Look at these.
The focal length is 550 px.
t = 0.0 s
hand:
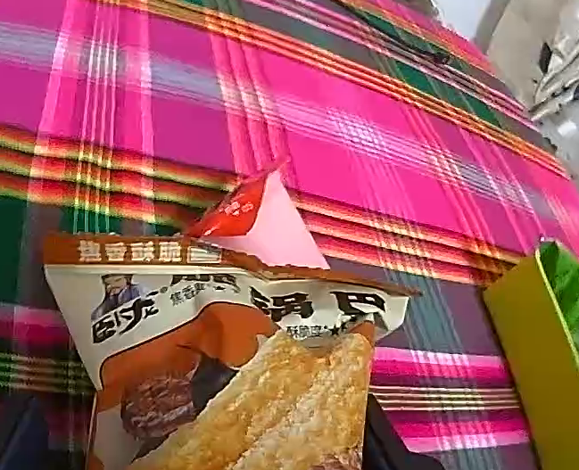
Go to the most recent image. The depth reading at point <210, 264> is 11 centimeters.
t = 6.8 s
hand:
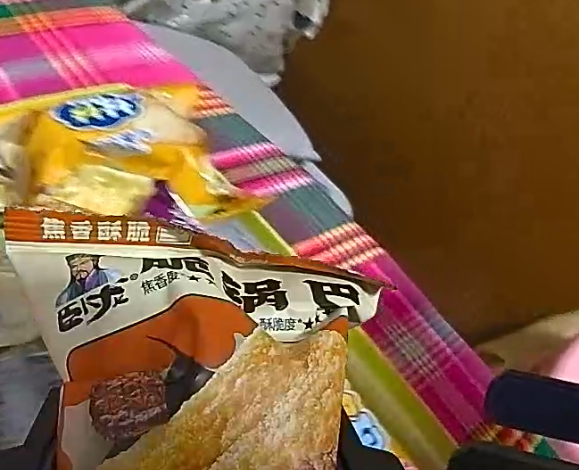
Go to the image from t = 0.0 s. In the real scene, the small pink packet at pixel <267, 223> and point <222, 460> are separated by 7 centimeters, point to point.
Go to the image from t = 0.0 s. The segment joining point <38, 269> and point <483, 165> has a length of 29 centimeters.
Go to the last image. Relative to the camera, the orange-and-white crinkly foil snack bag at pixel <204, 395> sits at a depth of 9 centimeters.
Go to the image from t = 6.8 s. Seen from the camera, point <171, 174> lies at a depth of 21 centimeters.
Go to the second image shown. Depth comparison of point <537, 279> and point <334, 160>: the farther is point <334, 160>.
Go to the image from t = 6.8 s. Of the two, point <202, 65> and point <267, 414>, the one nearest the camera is point <267, 414>.
